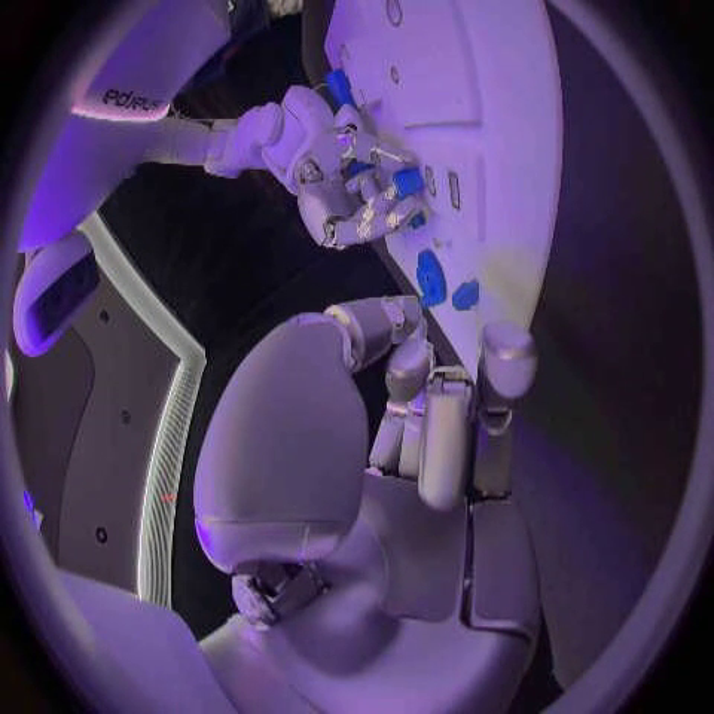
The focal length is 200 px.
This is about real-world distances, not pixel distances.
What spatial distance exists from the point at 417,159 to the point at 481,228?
0.09 meters

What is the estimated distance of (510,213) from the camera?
0.09 metres

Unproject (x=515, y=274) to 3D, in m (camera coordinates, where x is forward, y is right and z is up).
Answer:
(0.110, 0.107, 0.046)

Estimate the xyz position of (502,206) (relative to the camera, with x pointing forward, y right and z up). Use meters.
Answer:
(0.094, 0.089, 0.076)

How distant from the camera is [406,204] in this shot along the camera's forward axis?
0.18 meters

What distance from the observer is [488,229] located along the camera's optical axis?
11.6 cm

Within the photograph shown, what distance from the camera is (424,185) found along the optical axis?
0.16 meters

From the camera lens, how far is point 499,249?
116 millimetres

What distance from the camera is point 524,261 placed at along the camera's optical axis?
0.319ft

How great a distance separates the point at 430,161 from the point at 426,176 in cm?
1.7

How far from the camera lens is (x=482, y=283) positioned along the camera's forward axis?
0.15 meters

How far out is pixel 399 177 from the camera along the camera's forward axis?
0.506ft

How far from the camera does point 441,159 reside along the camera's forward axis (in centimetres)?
11.9

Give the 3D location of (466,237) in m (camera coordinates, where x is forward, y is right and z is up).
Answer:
(0.150, 0.093, 0.084)
